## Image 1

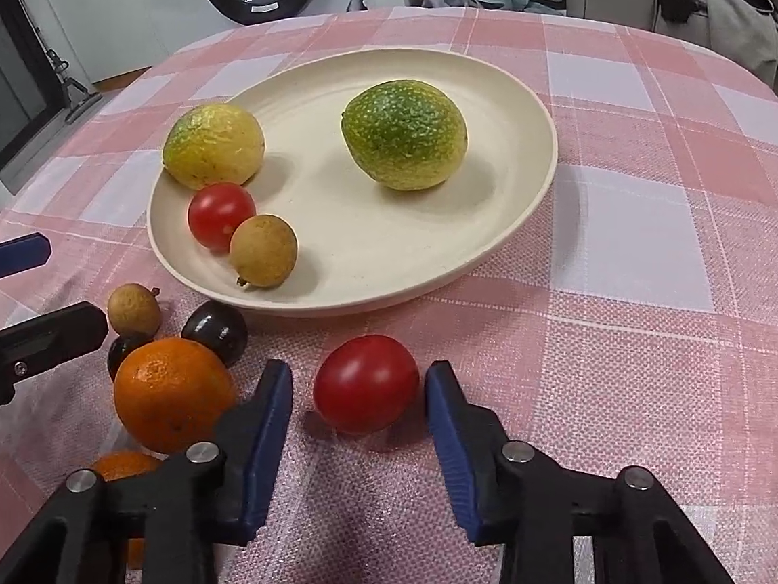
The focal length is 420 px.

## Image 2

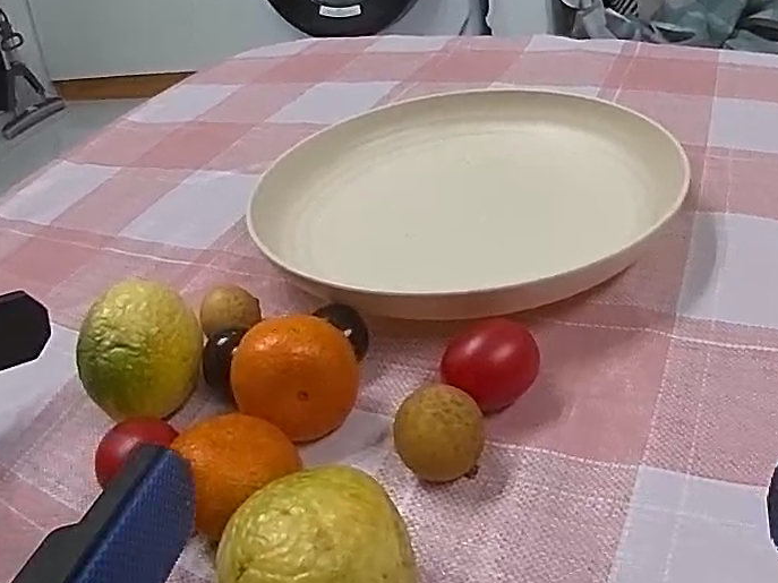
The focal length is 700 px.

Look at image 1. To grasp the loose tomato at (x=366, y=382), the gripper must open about 31 millimetres.
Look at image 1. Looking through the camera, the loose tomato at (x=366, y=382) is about 110 millimetres away.
